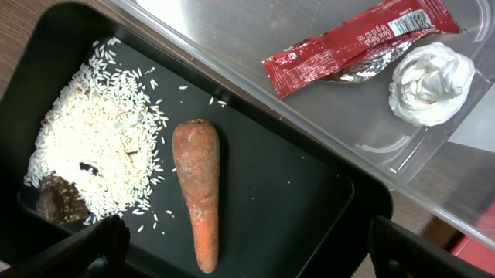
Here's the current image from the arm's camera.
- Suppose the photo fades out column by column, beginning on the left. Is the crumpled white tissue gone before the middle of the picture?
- No.
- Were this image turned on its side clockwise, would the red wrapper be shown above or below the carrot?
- Below.
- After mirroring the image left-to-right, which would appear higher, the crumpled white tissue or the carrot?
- The crumpled white tissue.
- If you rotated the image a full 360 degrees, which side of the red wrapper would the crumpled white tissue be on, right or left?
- Right.
